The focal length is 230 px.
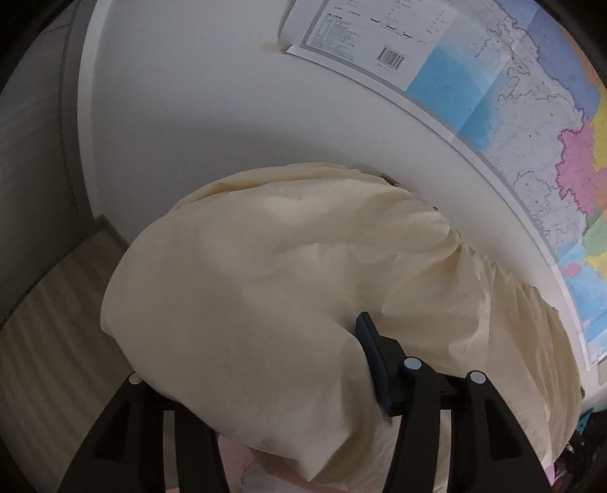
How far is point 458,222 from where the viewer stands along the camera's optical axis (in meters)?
0.240

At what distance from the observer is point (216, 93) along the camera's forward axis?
0.270 m

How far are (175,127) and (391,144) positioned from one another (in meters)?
0.379

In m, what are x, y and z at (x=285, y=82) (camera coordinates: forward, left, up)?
(0.230, 0.023, 0.224)

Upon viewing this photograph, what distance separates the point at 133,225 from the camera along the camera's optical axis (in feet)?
2.137

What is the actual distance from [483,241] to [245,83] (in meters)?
0.383

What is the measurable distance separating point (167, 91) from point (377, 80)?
37.0 centimetres

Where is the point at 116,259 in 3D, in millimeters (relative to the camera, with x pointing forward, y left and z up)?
(726, 767, 3)

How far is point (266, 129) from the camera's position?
28.0cm

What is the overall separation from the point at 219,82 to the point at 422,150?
11.74 inches

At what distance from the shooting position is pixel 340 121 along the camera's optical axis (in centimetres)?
23.7

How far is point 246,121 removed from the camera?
0.931 ft

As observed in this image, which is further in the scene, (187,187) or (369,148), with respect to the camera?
(187,187)

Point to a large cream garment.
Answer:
(289, 303)

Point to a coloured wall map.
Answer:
[532,113]

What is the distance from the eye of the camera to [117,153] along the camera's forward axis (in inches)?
18.41

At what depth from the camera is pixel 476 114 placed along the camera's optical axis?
0.521ft

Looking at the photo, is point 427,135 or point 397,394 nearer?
point 397,394

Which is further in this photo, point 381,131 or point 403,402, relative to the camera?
point 381,131
